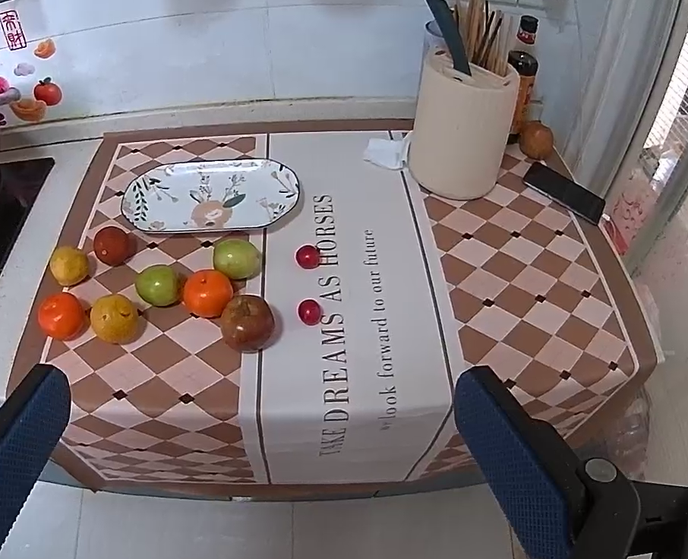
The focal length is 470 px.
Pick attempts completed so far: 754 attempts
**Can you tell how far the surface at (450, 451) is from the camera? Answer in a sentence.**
By my estimate, the surface at (450, 451) is 655 millimetres from the camera.

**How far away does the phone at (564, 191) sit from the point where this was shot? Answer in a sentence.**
The camera is separated from the phone at (564, 191) by 763 millimetres.

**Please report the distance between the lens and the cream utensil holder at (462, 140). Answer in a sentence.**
By my estimate, the cream utensil holder at (462, 140) is 657 millimetres from the camera.

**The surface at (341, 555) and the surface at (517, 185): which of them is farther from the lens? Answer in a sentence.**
Between the surface at (341, 555) and the surface at (517, 185), the more distant from the lens is the surface at (341, 555).

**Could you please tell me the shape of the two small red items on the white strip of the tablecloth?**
Round, like small balls

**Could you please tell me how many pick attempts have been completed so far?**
754 attempts

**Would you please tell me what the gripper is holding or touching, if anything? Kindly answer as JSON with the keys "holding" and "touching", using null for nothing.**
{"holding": null, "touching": null}

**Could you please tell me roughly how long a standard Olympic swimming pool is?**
50 metres

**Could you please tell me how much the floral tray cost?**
I'm sorry, but I can't tell the tray's price from a photo.

